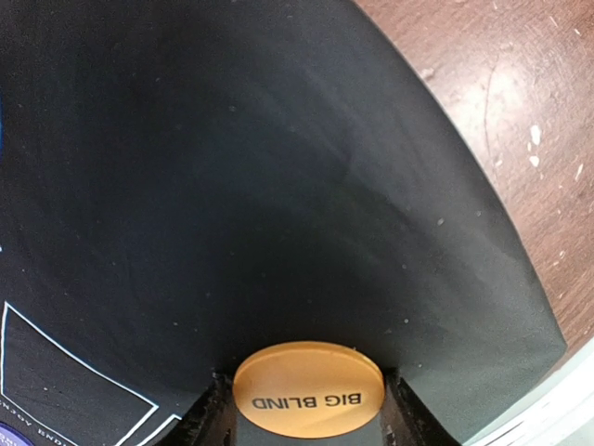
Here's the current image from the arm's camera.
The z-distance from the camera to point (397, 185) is 6.5 centimeters.
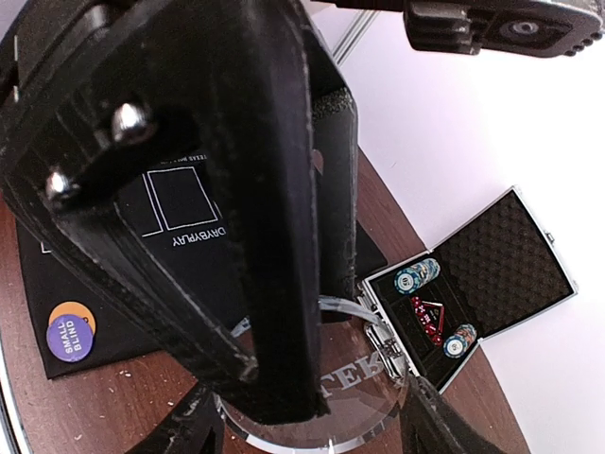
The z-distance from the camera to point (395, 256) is 56.5 centimeters.
